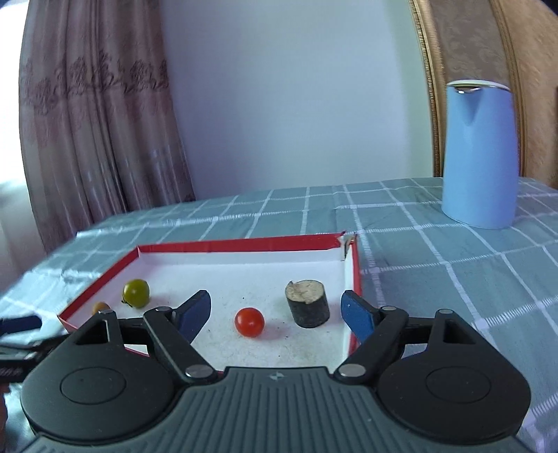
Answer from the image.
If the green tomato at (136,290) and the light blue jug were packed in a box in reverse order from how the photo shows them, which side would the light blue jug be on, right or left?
Left.
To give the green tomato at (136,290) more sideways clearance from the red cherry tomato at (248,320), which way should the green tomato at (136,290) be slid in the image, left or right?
Left.
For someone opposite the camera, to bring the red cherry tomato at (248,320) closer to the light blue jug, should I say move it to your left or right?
Left.
